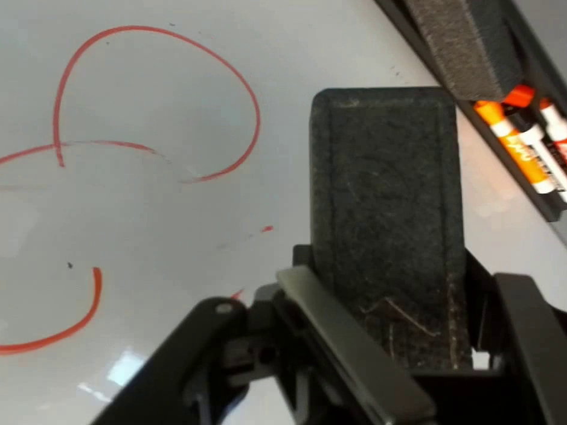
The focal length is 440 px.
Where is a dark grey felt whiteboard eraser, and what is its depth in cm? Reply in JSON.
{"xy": [387, 241], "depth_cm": 13.9}
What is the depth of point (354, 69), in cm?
33.1
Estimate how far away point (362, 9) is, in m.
0.343
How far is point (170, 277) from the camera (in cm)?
24.4
